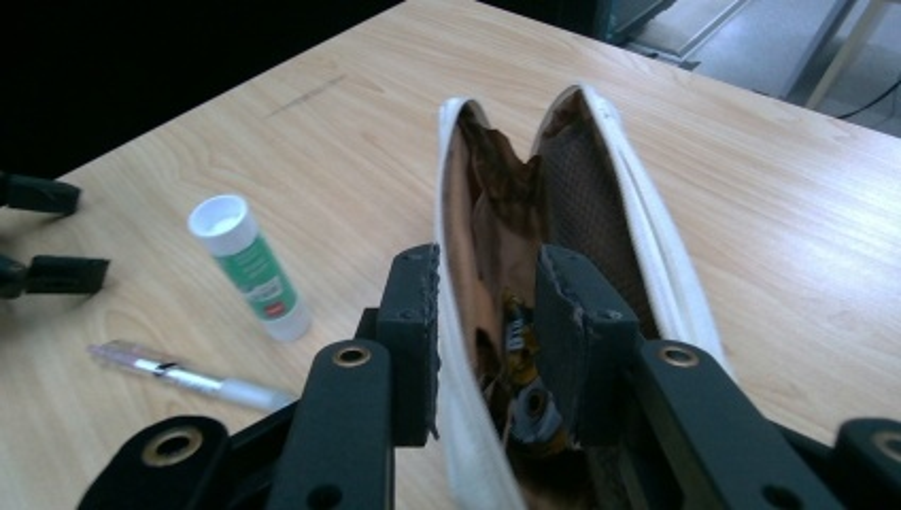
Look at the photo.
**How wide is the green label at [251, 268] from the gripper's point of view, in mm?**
Somewhere near 21 millimeters.

